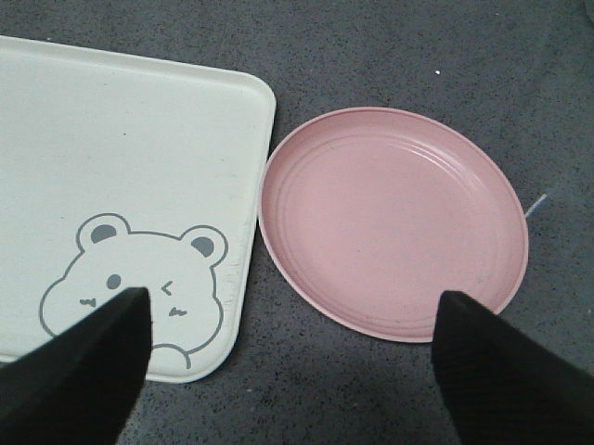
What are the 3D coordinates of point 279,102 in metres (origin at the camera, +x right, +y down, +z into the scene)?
(-0.017, -0.097, 0.420)

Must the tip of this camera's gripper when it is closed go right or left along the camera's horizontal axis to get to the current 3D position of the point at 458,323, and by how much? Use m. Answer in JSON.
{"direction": "right", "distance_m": 0.037}

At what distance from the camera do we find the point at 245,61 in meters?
0.45

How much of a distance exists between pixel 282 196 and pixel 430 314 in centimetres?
13.5

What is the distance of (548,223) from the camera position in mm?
381

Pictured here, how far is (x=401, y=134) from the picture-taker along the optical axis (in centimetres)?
39.2

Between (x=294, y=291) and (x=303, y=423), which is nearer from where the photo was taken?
(x=303, y=423)

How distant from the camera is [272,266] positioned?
1.090 feet

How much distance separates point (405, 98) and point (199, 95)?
0.634 feet

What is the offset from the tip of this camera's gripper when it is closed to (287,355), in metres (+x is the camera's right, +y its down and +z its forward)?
(-0.007, 0.066, 0.179)

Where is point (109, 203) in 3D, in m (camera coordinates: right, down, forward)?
(-0.139, -0.003, 0.341)

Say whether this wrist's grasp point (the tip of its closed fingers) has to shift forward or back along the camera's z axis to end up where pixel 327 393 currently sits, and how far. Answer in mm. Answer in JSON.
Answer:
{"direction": "forward", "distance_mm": 170}

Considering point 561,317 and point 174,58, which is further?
point 174,58

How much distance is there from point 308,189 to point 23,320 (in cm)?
21.2

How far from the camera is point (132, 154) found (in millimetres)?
366

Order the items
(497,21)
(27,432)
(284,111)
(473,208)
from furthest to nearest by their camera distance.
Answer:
(497,21) > (284,111) > (473,208) > (27,432)

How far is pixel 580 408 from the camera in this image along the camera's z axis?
0.07 metres

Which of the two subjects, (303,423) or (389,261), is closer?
(303,423)

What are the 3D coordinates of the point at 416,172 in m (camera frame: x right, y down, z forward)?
(0.098, -0.029, 0.383)

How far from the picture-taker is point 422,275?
13.18 inches

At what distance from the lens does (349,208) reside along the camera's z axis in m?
0.36

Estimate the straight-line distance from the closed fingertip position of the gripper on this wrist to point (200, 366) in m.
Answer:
0.19

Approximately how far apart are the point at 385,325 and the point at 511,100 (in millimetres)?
285

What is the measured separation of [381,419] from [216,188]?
0.20 metres

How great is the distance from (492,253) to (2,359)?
33.1 cm

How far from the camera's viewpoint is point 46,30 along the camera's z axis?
17.30 inches

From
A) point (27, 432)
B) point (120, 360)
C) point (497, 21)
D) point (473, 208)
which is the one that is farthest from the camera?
point (497, 21)
